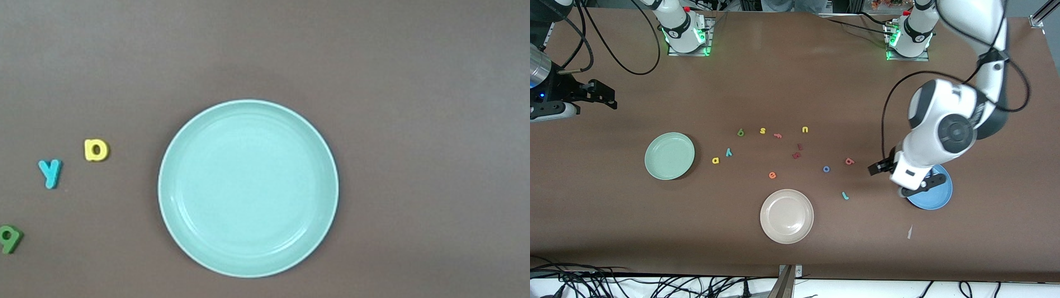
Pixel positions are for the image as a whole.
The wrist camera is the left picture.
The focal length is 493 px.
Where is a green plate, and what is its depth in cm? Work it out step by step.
Pixel: (248, 188)
Edges: (157, 189), (339, 189)
Apparent size = 339 - 157 = 182 px
Real size ≈ 20.0 cm
Distance from the camera = focal length * real size / apparent size = 493 * 20.0 / 182 = 54.2 cm
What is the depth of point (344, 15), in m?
0.532
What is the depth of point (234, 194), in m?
0.561
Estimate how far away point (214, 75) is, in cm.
54.5
